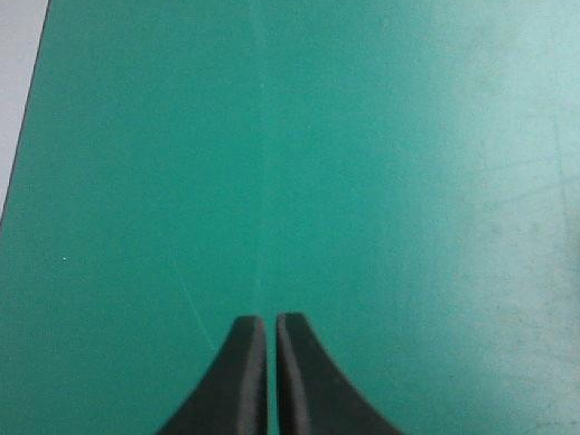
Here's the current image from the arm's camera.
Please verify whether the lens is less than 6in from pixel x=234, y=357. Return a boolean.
true
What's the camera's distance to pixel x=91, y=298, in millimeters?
336mm
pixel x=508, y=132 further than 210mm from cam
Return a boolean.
true
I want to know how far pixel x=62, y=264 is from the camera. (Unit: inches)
13.8in
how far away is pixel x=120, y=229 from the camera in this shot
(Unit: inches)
13.5in
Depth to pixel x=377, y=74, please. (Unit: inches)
12.5in
